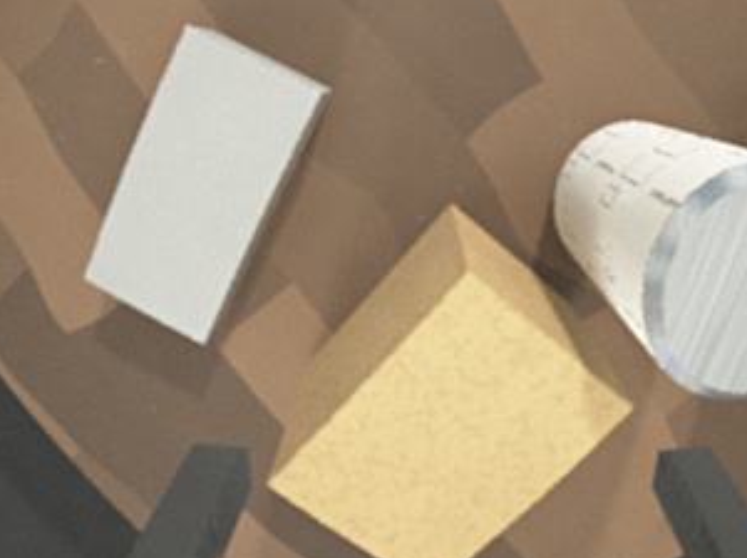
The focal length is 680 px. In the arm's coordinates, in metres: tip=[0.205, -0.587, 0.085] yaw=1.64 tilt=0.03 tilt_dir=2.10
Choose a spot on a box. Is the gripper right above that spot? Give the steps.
Box: at (445, 405)
Going straight down, the gripper lands at: (442, 348)
Offset right in the picture ≈ 0.002 m
Offset up in the picture ≈ -0.018 m
Picture right, in the arm's axes = (cos(yaw), sin(yaw)) = (cos(1.64), sin(1.64)) = (-0.069, 0.998)
Picture up, in the arm's axes = (-sin(yaw), cos(yaw)) = (-0.998, -0.069)
Move = offset right * picture right + offset up * picture up = 0.002 * (-0.069, 0.998) + (-0.018) * (-0.998, -0.069) = (0.018, 0.003) m
New position = tip + move = (0.205, -0.587) + (0.018, 0.003) = (0.223, -0.584) m
Length of the move = sqrt(0.018^2 + 0.003^2) = 0.018 m
Lined up (within 0.02 m)? 0.018 < 0.02, so yes
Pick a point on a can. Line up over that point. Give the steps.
Can: at (711, 254)
Going straight down, the gripper lands at: (442, 348)
Offset right in the picture ≈ 0.065 m
Offset up in the picture ≈ 0.036 m
Picture right, in the arm's axes = (cos(yaw), sin(yaw)) = (cos(1.64), sin(1.64)) = (-0.069, 0.998)
Picture up, in the arm's axes = (-sin(yaw), cos(yaw)) = (-0.998, -0.069)
Move = offset right * picture right + offset up * picture up = 0.065 * (-0.069, 0.998) + 0.036 * (-0.998, -0.069) = (-0.040, 0.062) m
New position = tip + move = (0.205, -0.587) + (-0.040, 0.062) = (0.165, -0.525) m
Length of the move = sqrt((-0.040)^2 + 0.062^2) = 0.074 m
Lined up to begin with (within 0.02 m)? 0.074 >= 0.02, so no
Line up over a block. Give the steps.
Block: at (204, 182)
Going straight down, the gripper lands at: (442, 348)
Offset right in the picture ≈ -0.086 m
Offset up in the picture ≈ 0.036 m
Picture right, in the arm's axes = (cos(yaw), sin(yaw)) = (cos(1.64), sin(1.64)) = (-0.069, 0.998)
Picture up, in the arm's axes = (-sin(yaw), cos(yaw)) = (-0.998, -0.069)
Move = offset right * picture right + offset up * picture up = -0.086 * (-0.069, 0.998) + 0.036 * (-0.998, -0.069) = (-0.030, -0.088) m
New position = tip + move = (0.205, -0.587) + (-0.030, -0.088) = (0.175, -0.675) m
Length of the move = sqrt((-0.030)^2 + (-0.088)^2) = 0.093 m
Lined up to begin with (within 0.02 m)? 0.093 >= 0.02, so no
